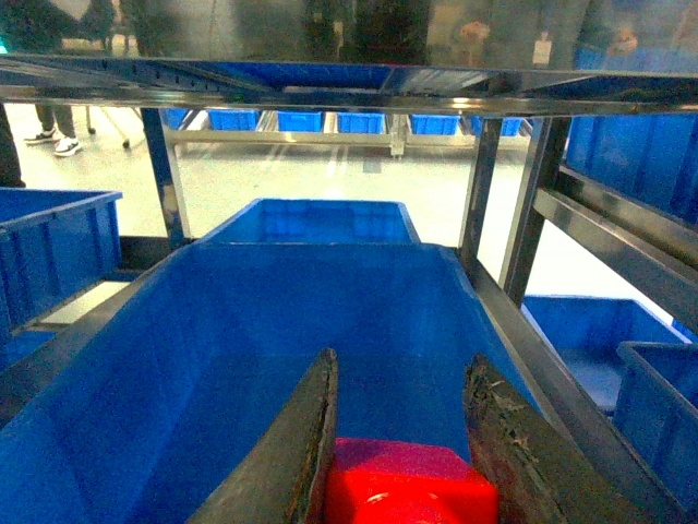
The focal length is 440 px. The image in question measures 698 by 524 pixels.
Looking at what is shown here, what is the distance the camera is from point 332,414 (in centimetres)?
8.7

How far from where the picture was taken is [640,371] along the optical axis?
657mm

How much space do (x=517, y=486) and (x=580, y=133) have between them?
904 mm

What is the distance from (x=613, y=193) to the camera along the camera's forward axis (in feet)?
2.29

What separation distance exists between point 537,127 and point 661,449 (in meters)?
0.58

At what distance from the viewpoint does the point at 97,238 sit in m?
0.91

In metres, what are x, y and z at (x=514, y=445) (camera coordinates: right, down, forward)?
(0.027, 0.029, 0.073)

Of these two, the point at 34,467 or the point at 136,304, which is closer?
the point at 34,467

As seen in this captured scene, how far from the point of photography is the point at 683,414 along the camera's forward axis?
575mm

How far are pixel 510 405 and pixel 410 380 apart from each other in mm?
497

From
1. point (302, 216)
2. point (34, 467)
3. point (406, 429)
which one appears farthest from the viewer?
point (302, 216)

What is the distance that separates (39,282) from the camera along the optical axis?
2.486 feet

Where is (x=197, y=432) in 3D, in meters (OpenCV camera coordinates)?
(-0.169, 0.173, 0.471)

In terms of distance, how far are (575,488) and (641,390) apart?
2.386ft

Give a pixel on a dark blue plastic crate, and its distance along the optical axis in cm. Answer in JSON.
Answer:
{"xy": [219, 361], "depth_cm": 57.3}

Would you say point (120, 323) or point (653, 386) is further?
point (653, 386)

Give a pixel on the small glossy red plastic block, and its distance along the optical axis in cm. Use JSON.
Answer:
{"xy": [406, 492], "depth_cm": 7.2}

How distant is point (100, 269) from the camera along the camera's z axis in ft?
3.10

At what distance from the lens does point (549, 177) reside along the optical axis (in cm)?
85.8
